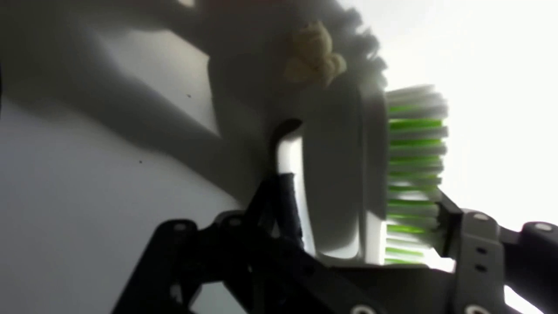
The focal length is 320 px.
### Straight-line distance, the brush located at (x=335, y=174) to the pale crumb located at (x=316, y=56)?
0.057 meters

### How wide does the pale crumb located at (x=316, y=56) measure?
0.022 meters

